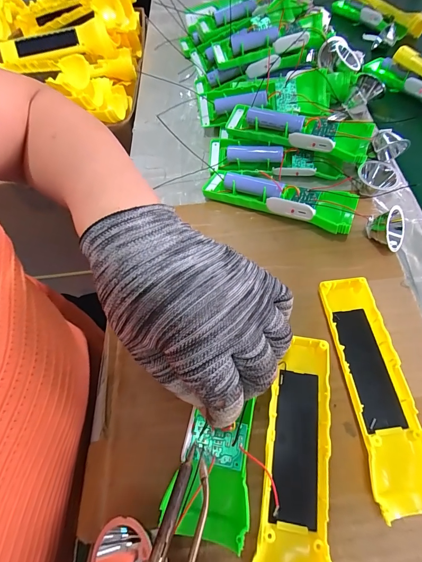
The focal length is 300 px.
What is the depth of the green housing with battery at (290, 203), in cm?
31.8
